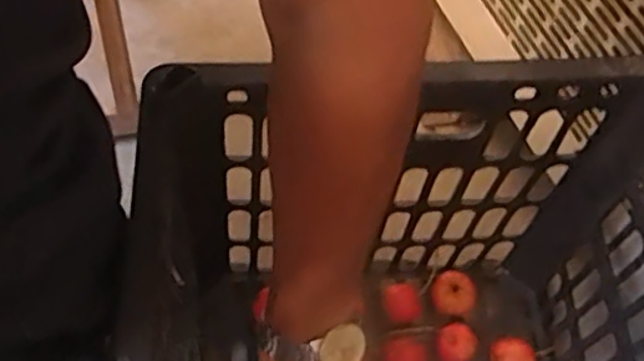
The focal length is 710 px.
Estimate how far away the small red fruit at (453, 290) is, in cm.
58.7
